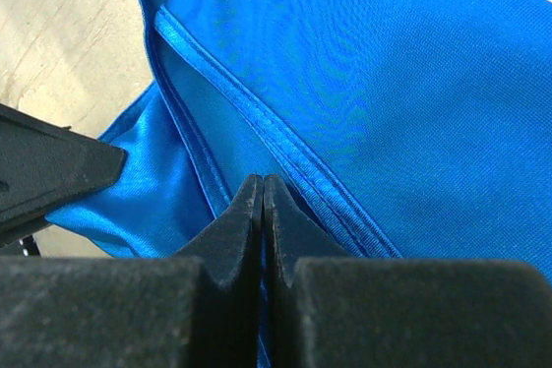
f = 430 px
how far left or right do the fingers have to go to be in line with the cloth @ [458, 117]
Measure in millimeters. Right: 52mm
